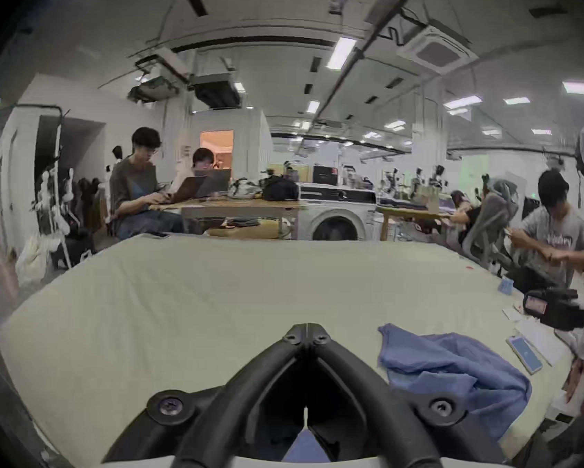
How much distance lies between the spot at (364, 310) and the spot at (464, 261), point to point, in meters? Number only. 0.842
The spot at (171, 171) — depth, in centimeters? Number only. 488.8
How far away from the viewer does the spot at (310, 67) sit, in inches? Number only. 207.4
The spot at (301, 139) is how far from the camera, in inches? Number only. 295.3
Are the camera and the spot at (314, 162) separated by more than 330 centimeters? yes
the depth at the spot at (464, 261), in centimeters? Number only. 81.3
